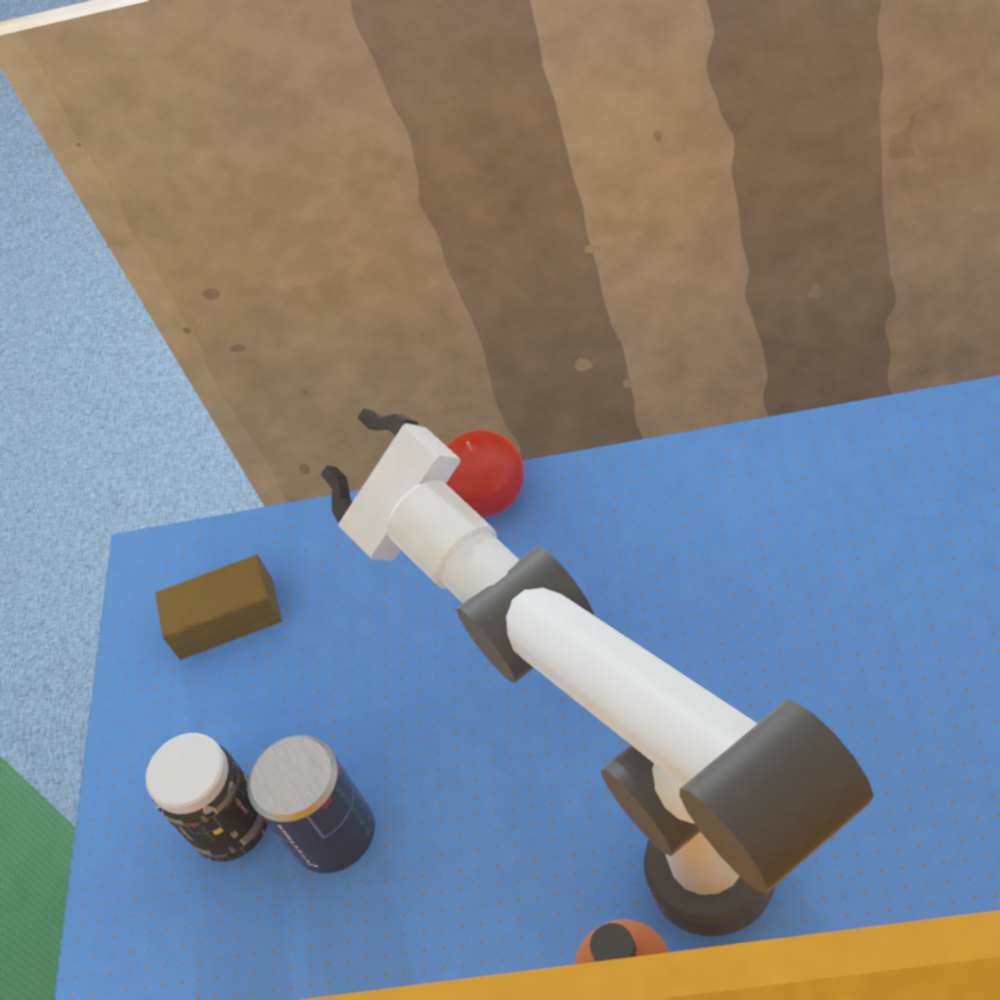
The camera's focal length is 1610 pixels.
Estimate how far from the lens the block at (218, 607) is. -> About 1.46 meters
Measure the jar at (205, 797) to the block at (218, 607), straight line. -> About 0.23 meters
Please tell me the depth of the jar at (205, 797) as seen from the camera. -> About 1.27 meters
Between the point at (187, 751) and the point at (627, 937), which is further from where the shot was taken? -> The point at (187, 751)
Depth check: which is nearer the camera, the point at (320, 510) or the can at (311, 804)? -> The can at (311, 804)
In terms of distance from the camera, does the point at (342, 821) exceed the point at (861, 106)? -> Nope
